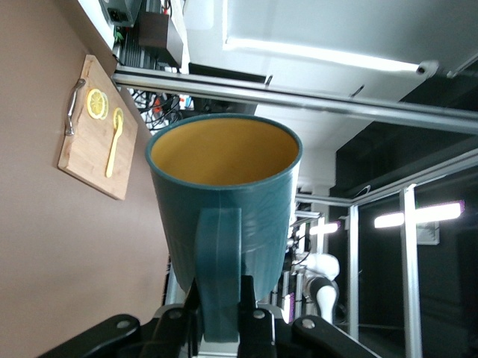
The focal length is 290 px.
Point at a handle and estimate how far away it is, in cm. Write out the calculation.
Location: (218, 231)
Edges: (196, 275), (240, 275)
Size in the image = 240 - 196 = 44 px
Physical size ≈ 1.7 cm
Distance from the camera = focal length * physical size / size in the image = 290 * 1.7 / 44 = 11.2 cm
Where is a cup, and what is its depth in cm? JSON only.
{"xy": [225, 169], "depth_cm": 19.0}
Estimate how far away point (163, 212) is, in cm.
13.8
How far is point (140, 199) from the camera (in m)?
1.066
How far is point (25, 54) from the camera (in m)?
0.408
